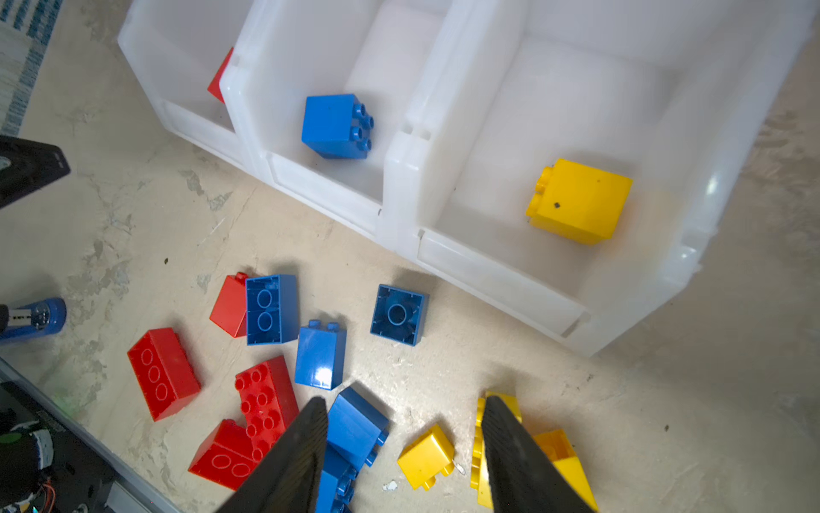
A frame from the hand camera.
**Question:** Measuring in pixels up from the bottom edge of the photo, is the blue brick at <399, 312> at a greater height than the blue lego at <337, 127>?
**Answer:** No.

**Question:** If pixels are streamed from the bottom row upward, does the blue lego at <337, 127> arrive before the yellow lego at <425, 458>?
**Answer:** No.

